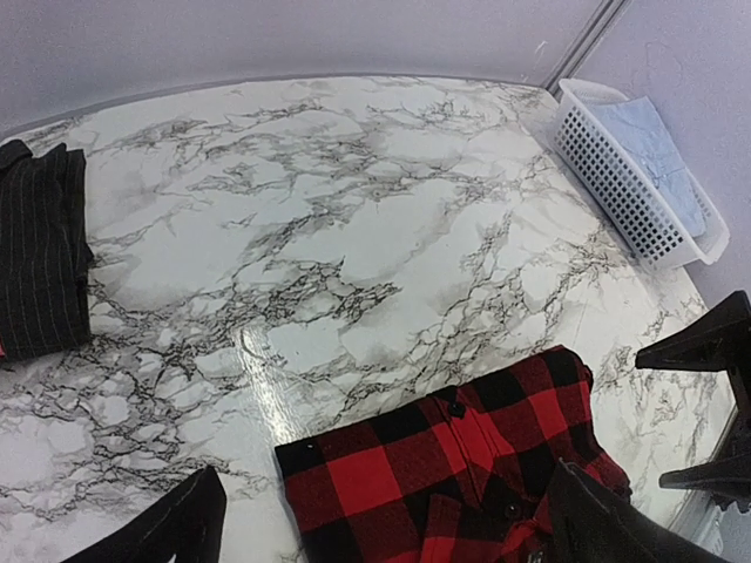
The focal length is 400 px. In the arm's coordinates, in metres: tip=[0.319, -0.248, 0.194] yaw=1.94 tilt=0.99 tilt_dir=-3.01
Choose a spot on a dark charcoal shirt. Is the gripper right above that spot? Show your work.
Dark charcoal shirt: pixel (45, 255)
Where the gripper would land: (305, 493)
Offset right in the picture ~ -0.222 m
Offset up in the picture ~ 0.138 m
Picture right, in the arm's axes = (cos(yaw), sin(yaw)) = (cos(1.94), sin(1.94)) = (-0.361, 0.933)
Picture up, in the arm's axes = (-sin(yaw), cos(yaw)) = (-0.933, -0.361)
Move = offset right * picture right + offset up * picture up = -0.222 * (-0.361, 0.933) + 0.138 * (-0.933, -0.361) = (-0.049, -0.257) m
Target = tip + move = (0.319, -0.248) + (-0.049, -0.257) = (0.270, -0.505) m
Distance to move = sqrt((-0.049)**2 + (-0.257)**2) = 0.262 m
Lined up (within 0.02 m)? 0.262 >= 0.02, so no
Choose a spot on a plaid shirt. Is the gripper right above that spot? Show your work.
Plaid shirt: pixel (441, 477)
Where the gripper would land: (305, 493)
Offset right in the picture ~ 0.086 m
Offset up in the picture ~ 0.012 m
Picture right, in the arm's axes = (cos(yaw), sin(yaw)) = (cos(1.94), sin(1.94)) = (-0.361, 0.933)
Picture up, in the arm's axes = (-sin(yaw), cos(yaw)) = (-0.933, -0.361)
Move = offset right * picture right + offset up * picture up = 0.086 * (-0.361, 0.933) + 0.012 * (-0.933, -0.361) = (-0.042, 0.076) m
Target = tip + move = (0.319, -0.248) + (-0.042, 0.076) = (0.277, -0.172) m
Distance to move = sqrt((-0.042)**2 + 0.076**2) = 0.087 m
Lined up (within 0.02 m)? 0.087 >= 0.02, so no
